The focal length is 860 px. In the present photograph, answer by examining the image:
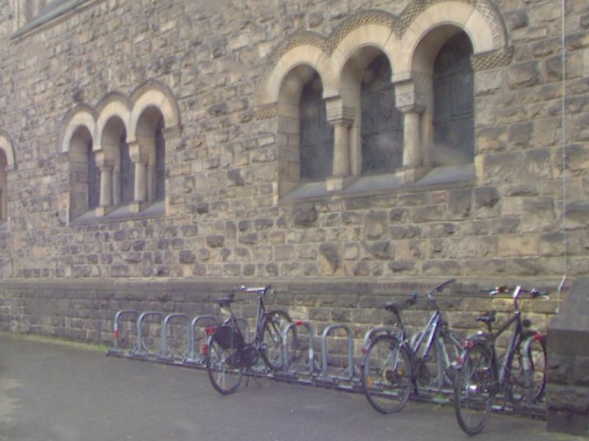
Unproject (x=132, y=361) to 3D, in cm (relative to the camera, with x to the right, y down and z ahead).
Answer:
(-232, 194, 1208)

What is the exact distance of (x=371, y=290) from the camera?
33.3 ft

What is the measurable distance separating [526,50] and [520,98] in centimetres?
46

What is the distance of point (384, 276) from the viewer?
10.2 meters

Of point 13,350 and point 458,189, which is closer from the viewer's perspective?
point 458,189

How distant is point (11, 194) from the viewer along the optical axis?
16.7 meters

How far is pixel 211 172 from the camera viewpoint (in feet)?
40.7

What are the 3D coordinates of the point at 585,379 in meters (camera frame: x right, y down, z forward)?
(2.21, 1.20, 7.17)

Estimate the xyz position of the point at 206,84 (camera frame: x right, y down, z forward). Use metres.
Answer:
(-1.29, -1.88, 12.51)

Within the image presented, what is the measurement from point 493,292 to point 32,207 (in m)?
10.0

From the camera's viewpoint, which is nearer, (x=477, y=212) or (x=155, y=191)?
(x=477, y=212)

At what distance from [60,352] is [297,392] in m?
5.24

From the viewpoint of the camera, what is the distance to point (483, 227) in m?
9.32

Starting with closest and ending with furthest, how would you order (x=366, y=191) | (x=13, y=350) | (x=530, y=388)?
1. (x=530, y=388)
2. (x=366, y=191)
3. (x=13, y=350)

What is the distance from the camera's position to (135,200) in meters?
14.2

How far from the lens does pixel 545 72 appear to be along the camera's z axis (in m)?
8.97

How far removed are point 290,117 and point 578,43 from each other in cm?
394

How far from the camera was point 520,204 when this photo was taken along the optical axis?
29.7ft

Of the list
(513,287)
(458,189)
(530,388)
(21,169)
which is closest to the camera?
(530,388)

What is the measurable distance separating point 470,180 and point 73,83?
27.5 ft

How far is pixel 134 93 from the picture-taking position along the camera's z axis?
45.1 feet

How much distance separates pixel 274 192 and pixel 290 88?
1324 mm

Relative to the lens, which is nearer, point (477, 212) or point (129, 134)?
point (477, 212)
